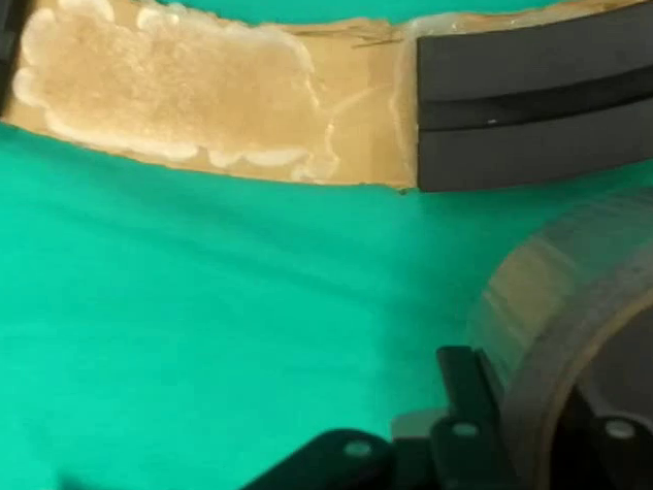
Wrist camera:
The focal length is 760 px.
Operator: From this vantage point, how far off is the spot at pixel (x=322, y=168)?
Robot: Depth: 0.348 meters.
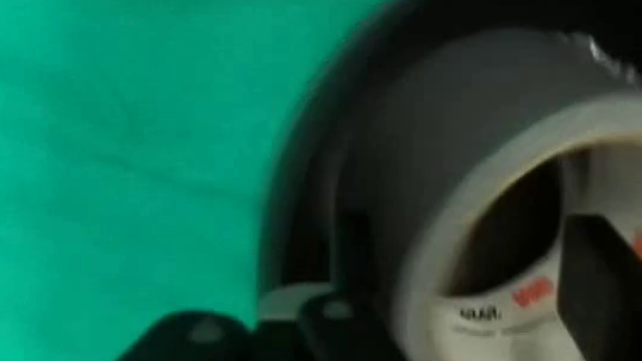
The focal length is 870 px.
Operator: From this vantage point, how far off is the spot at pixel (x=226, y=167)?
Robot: Depth: 0.288 meters.
